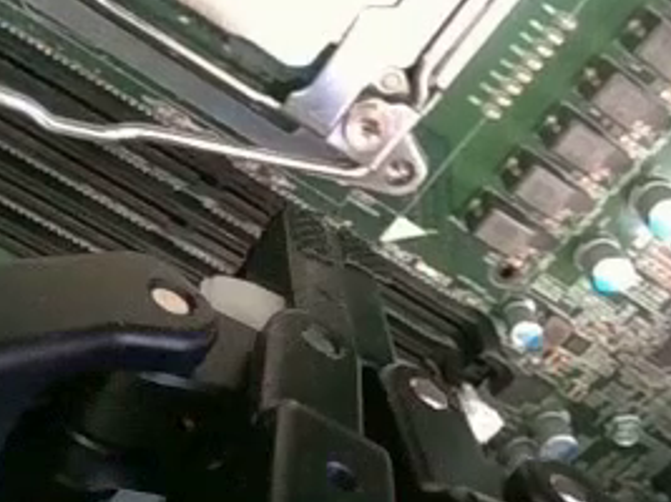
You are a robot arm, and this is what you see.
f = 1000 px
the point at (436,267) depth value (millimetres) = 201
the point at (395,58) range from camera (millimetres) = 172
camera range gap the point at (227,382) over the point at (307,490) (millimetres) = 25
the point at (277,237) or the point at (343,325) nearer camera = point at (343,325)
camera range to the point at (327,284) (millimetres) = 140
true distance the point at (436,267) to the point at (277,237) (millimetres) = 58
